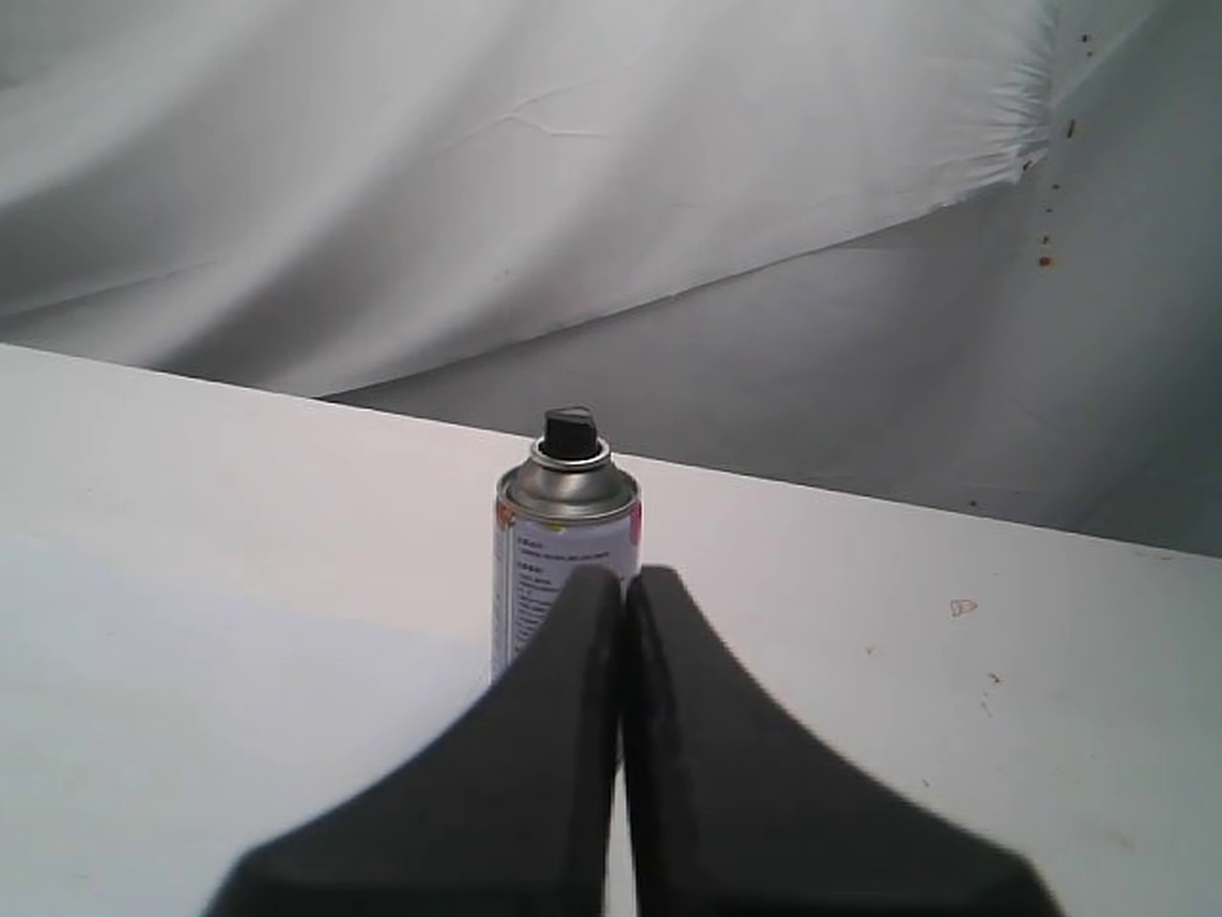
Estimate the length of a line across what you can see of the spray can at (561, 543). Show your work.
Actual span ≈ 5.6 cm
Endpoints: (493, 542), (638, 545)
Span in the image = √((638 − 493)² + (545 − 542)²) = 145 px
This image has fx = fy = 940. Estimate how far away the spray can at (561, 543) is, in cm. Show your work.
Distance from the camera = focal length × actual span / span in the image = 940 × 5.6 / 145 = 36.3 cm
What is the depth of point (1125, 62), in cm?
83.8
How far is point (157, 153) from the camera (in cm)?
102.1
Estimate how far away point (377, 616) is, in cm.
52.1
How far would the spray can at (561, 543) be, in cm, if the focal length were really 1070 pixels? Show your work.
Distance from the camera = focal length × actual span / span in the image = 1070 × 5.6 / 145 = 41.3 cm
